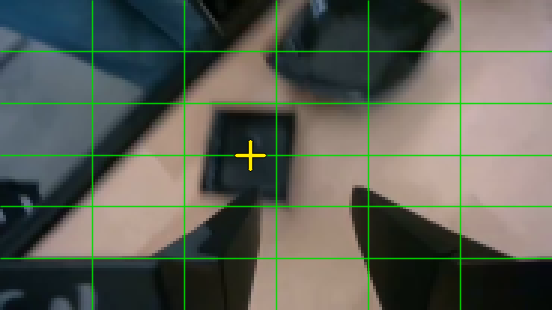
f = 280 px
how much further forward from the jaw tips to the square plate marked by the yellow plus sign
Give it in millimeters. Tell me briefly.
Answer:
Approx. 94 mm.
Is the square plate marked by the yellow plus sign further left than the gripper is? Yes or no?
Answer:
yes
